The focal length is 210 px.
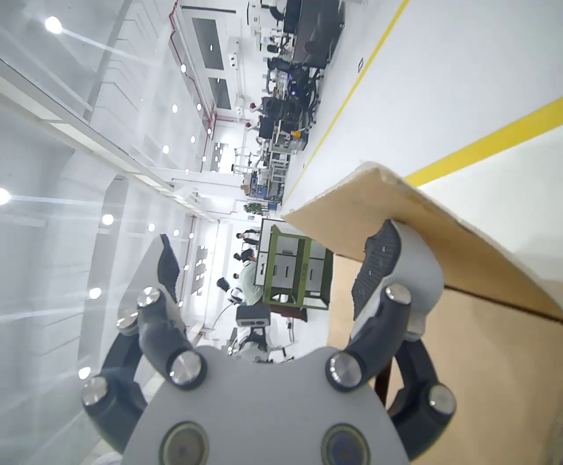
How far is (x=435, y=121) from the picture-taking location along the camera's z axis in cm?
116.7

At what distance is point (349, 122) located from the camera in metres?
2.466

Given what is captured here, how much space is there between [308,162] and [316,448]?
171.38 inches

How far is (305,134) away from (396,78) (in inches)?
119.84

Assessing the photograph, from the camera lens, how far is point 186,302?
7.259m

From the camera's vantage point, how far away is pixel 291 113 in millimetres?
4239

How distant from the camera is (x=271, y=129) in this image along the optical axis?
465.3 cm

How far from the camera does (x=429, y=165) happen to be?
1184mm

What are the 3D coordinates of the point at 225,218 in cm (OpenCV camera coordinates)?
(-170.1, -21.7, 759.3)

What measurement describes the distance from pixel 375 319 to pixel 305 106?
4.827 m

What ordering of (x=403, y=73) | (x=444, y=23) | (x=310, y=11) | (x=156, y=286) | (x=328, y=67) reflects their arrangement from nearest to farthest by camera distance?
(x=156, y=286), (x=444, y=23), (x=403, y=73), (x=310, y=11), (x=328, y=67)

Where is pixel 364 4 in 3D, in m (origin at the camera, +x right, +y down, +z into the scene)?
(1.187, -2.801, 2.392)

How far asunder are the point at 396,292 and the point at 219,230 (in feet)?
25.441

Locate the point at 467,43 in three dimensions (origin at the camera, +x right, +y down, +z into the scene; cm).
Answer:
(104.7, -96.6, 95.5)

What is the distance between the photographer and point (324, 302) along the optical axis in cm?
205.2

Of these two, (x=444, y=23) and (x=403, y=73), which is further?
(x=403, y=73)

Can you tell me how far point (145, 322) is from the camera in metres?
0.070

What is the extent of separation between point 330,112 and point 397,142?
214.5cm

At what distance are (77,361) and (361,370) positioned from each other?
6.094 m

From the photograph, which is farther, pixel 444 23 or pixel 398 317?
pixel 444 23

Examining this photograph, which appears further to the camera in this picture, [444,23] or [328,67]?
[328,67]

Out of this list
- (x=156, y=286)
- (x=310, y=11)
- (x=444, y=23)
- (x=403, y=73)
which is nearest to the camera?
(x=156, y=286)

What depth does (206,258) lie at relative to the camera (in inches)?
295.86
